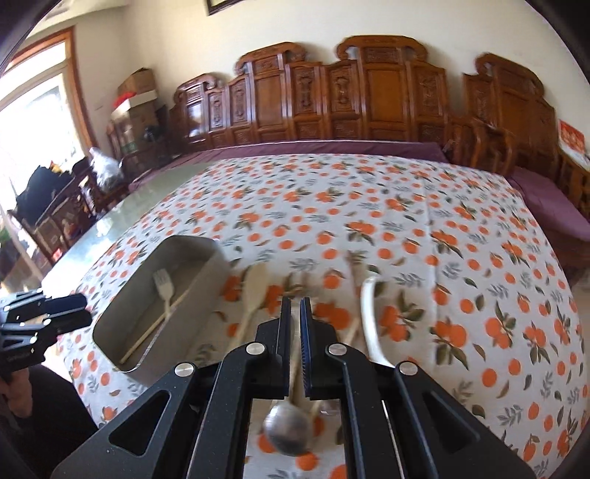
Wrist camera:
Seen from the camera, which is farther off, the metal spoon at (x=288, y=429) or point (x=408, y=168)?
point (x=408, y=168)

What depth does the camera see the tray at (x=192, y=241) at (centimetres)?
31.6 cm

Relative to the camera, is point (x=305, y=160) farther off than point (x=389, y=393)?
yes

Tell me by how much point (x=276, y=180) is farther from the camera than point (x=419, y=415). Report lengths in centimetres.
49.3 cm

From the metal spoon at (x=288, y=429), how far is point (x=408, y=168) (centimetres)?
57.7 cm

